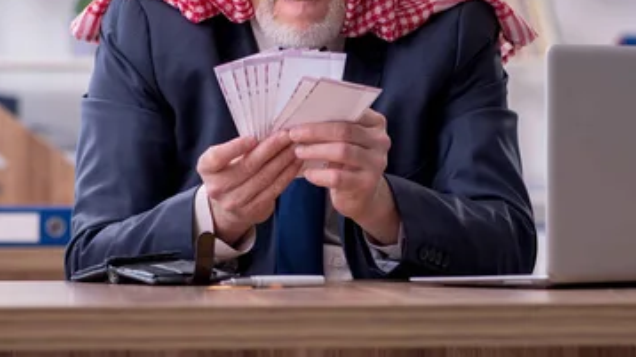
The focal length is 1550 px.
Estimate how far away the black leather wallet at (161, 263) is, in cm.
186.2
